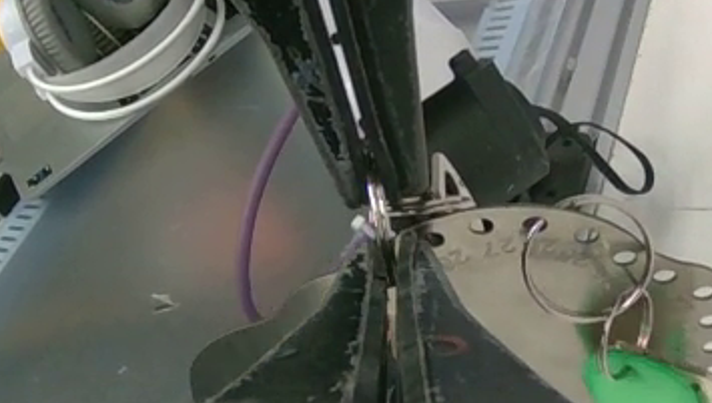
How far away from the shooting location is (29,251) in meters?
0.694

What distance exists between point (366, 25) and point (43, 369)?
541 millimetres

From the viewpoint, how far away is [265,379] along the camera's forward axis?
88mm

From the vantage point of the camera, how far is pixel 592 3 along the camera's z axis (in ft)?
1.996

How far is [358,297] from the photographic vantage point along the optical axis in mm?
113

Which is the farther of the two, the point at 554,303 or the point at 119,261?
the point at 119,261

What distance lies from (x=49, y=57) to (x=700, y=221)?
22.19 inches

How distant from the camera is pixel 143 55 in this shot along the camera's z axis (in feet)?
2.290

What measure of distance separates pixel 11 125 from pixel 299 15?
77.2 cm

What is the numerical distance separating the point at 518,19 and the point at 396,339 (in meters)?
0.564

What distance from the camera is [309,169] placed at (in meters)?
0.617

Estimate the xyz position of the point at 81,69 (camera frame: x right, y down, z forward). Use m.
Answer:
(-0.222, -0.108, 0.711)

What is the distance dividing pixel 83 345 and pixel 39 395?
41 millimetres

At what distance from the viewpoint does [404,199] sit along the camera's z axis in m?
0.145

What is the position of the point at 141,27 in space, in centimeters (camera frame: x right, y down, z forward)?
(-20.5, -16.9, 83.6)

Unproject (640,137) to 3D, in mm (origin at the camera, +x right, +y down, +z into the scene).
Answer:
(171, -39, 509)

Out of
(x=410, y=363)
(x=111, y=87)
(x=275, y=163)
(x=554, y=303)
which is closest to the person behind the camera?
(x=410, y=363)

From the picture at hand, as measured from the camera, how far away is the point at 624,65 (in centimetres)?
55.4

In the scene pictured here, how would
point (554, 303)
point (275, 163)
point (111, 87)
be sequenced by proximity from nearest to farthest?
point (554, 303) < point (275, 163) < point (111, 87)

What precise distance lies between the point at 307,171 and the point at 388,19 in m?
0.499

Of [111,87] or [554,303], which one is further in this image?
[111,87]

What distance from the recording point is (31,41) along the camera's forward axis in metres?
0.753
